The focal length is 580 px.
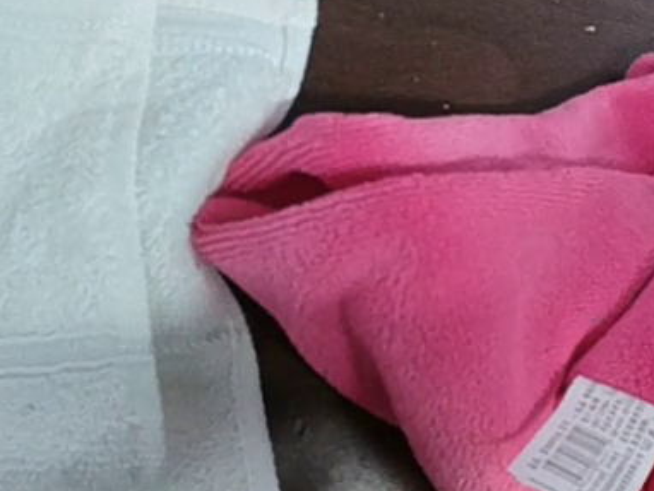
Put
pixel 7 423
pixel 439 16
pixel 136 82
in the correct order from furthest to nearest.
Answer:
pixel 439 16, pixel 136 82, pixel 7 423

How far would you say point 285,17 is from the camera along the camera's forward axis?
14.1cm

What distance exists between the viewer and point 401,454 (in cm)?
13.7

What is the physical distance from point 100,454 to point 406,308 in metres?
0.07

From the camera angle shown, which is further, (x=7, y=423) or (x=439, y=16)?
(x=439, y=16)

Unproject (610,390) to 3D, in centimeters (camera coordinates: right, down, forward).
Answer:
(6.1, 3.0, 11.1)

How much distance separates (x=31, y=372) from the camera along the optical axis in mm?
102

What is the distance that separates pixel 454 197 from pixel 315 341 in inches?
1.55

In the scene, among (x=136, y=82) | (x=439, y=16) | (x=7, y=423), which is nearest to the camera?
(x=7, y=423)

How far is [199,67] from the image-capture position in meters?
0.13

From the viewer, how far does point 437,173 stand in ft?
0.38

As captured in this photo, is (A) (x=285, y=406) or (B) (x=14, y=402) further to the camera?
(A) (x=285, y=406)

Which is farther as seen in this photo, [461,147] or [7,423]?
[461,147]

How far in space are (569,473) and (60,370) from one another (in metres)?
0.10

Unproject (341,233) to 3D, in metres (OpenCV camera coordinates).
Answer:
(0.003, -0.002, 0.103)

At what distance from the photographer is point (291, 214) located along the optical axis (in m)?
0.10

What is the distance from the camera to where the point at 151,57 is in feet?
0.41

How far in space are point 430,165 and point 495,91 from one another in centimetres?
6.8

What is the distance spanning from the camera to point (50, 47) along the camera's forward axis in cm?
11.4

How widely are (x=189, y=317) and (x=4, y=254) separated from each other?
41 millimetres

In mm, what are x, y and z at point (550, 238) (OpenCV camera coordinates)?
(50, -2, 122)

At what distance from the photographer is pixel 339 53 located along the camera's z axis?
149 millimetres

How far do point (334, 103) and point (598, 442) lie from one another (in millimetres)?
102
